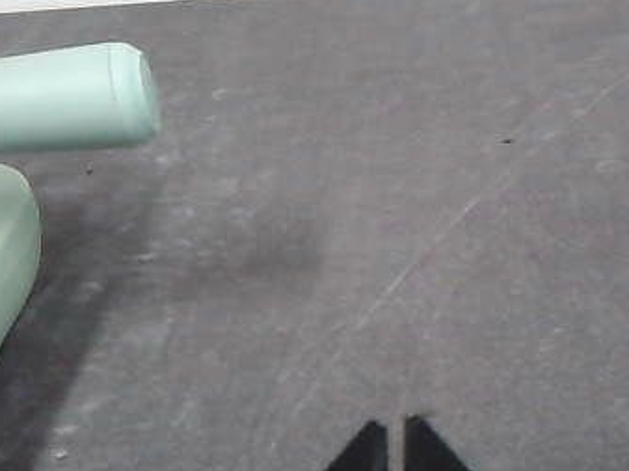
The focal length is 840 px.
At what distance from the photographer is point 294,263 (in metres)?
0.375

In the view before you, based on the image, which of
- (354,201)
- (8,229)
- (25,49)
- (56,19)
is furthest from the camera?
(56,19)

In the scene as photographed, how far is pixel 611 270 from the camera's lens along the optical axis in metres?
0.343

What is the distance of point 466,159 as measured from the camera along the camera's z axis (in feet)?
1.440

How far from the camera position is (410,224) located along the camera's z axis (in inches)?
15.42

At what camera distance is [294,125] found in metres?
0.494

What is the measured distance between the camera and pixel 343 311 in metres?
0.341

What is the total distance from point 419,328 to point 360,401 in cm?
4.5

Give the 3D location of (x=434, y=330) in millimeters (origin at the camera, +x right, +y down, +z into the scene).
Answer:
(47, 37, 325)

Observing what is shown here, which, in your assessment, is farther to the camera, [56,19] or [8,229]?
[56,19]

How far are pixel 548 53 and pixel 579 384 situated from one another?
12.56 inches

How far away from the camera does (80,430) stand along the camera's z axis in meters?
0.302

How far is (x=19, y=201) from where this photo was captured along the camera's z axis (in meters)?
0.335

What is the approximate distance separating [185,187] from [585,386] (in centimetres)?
23.9

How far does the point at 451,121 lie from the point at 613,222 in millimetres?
133

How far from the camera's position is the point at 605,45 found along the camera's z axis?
0.550m

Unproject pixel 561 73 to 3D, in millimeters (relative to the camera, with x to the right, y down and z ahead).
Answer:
(155, -102, 518)

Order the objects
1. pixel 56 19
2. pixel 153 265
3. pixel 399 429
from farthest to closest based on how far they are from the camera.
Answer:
pixel 56 19, pixel 153 265, pixel 399 429

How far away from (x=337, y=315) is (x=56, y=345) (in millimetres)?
112

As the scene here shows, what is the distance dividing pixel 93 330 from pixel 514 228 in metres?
0.188

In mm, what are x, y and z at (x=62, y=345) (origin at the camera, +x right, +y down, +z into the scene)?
(-99, 44, 344)

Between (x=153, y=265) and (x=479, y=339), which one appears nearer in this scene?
(x=479, y=339)

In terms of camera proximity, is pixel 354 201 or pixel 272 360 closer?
pixel 272 360
